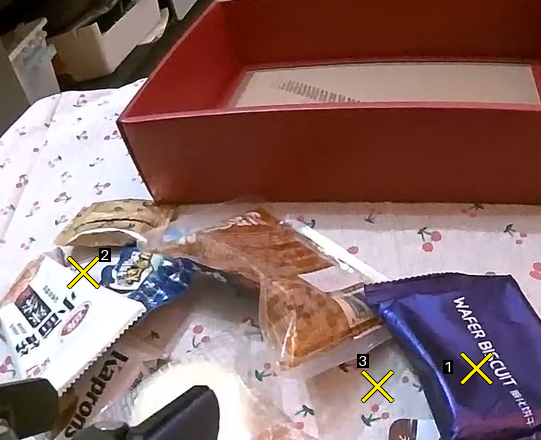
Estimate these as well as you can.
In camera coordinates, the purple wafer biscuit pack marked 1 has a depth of 201 millimeters.
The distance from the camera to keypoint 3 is 229 millimeters.
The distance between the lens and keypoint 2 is 328 millimeters.
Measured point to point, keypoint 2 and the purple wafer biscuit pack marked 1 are 243 millimeters apart.
